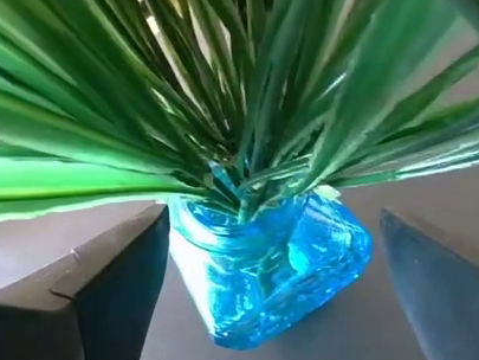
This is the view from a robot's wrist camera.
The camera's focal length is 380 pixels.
- How far are the fingers' ends from the blue vase, in centimetres? Tell me briefly.
- Roughly 5.8 cm.
